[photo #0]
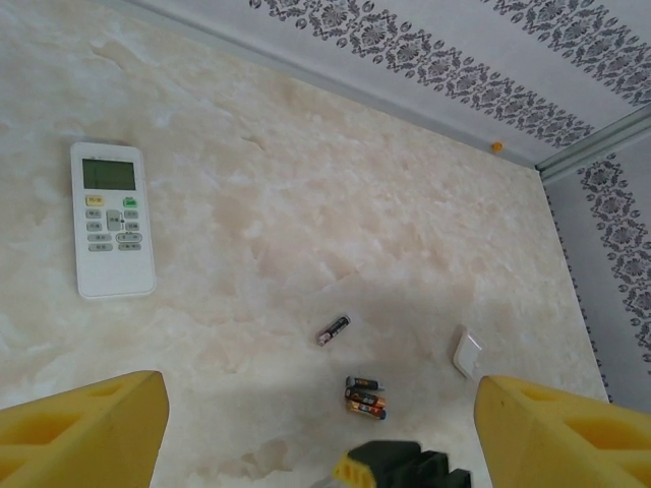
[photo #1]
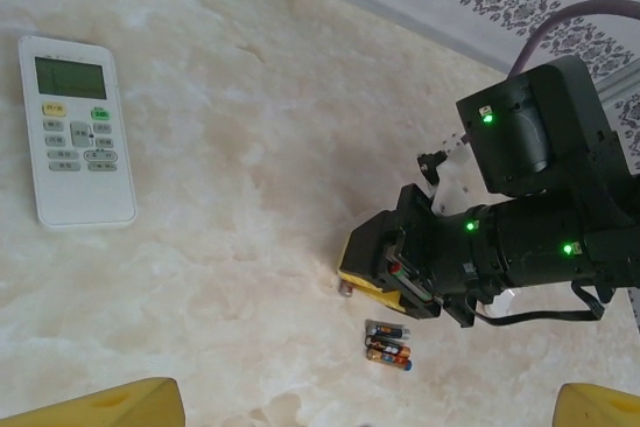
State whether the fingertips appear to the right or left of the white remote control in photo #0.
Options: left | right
right
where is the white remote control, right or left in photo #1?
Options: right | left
left
